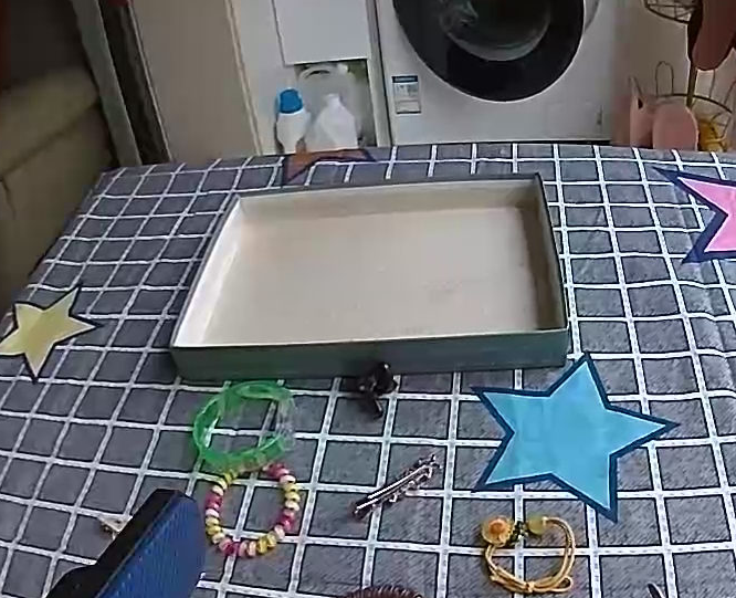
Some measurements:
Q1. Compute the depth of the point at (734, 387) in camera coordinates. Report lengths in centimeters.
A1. 40.4 cm

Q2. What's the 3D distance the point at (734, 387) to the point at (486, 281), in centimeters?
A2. 20.7 cm

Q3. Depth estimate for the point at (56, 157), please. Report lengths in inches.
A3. 52.5 in

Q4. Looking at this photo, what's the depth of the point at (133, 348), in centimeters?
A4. 52.9 cm

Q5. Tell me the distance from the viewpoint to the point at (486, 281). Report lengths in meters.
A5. 0.525 m

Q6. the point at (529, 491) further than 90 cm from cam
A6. no

